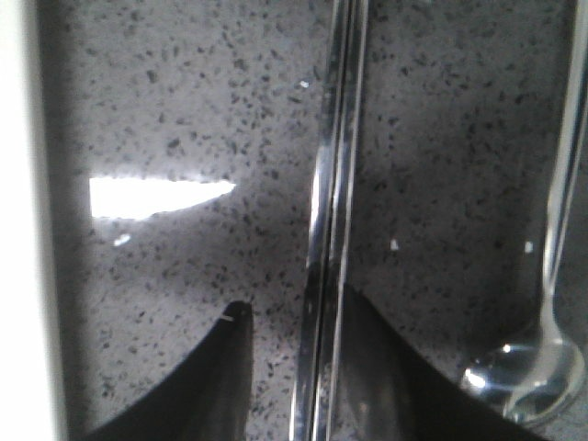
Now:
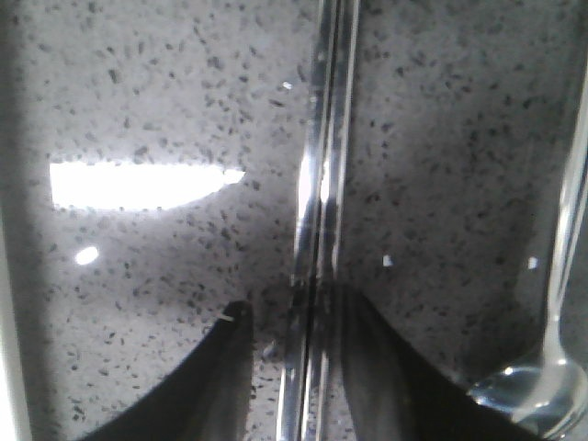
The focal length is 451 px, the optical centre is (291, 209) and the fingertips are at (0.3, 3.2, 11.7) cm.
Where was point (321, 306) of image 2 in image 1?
[333, 286]
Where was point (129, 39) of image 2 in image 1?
[165, 44]
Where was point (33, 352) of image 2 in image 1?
[70, 330]
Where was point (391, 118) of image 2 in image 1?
[397, 113]
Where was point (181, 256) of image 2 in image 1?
[206, 240]
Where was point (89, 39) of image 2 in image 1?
[131, 44]
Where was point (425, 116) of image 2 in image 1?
[427, 111]
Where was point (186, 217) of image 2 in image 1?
[211, 204]
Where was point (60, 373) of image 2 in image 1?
[93, 350]
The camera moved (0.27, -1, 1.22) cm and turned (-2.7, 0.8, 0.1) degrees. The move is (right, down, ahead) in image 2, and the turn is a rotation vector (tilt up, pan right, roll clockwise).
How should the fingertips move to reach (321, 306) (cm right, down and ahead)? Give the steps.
In image 1: (333, 286)
Lens distortion: small
Without the rotation = (333, 286) rotated by (2.7, -0.8, -0.1) degrees = (327, 264)
Shift in y = 264 − 306 = -42 px
Pixels from centre = 264 − 209 = 55 px
Depth = (focal length × move down − pixels from centre × move ahead) / shift = (451 × (-1) − 55 × 1.22) / (-42) = (-451 − 67.1) / (-42) = -518.1 / (-42) = 12.3 cm
Right of the camera = (x − centre x) × depth / focal length = (321 − 291) × 12.3 / 451 = 0.8 cm
Down from the camera = (y − centre y) × depth / focal length = (306 − 209) × 12.3 / 451 = 2.6 cm
Offset = (right, down, depth) − fingertips = (0.8, 2.6, 12.3) − (0.3, 3.2, 11.7) = (0.5, -0.6, 0.6) cm
Between the fingers? maybe
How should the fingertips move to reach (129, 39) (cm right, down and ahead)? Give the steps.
In image 1: (165, 44)
Lens distortion: small
Without the rotation = (165, 44) rotated by (2.7, -0.8, -0.1) degrees = (155, 19)
Shift in x = 155 − 129 = 26 px
Pixels from centre = 155 − 291 = -136 px
Depth = (focal length × move right − pixels from centre × move ahead) / shift = (451 × 0.27 − (-136) × 1.22) / 26 = (121.77 − (-165.92)) / 26 = 287.69 / 26 = 11.1 cm
Right of the camera = (x − centre x) × depth / focal length = (129 − 291) × 11.1 / 451 = -4.0 cm
Down from the camera = (y − centre y) × depth / focal length = (39 − 209) × 11.1 / 451 = -4.2 cm
Offset = (right, down, depth) − fingertips = (-4.0, -4.2, 11.1) − (0.3, 3.2, 11.7) = (-4.3, -7.4, -0.6) cm
Between the fingers? no
